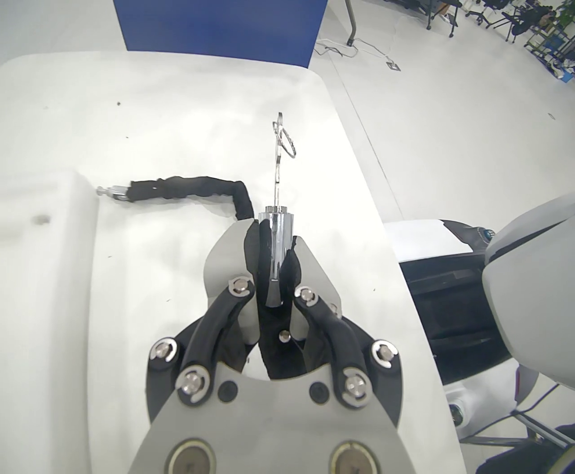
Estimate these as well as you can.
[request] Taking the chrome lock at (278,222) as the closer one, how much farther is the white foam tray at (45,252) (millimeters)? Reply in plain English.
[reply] 66 millimeters farther.
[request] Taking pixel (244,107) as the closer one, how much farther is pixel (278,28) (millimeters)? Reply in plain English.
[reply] 71 millimeters farther.
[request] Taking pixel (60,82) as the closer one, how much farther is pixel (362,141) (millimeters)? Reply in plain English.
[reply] 1078 millimeters farther.
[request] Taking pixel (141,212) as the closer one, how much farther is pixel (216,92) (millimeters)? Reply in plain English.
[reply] 116 millimeters farther.
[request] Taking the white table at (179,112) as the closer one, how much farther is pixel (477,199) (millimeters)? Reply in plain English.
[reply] 1086 millimeters farther.
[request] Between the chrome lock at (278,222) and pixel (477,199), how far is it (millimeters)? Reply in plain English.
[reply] It comes to 1922 millimeters.
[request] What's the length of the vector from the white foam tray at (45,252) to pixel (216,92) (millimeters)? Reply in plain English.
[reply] ~333 millimeters
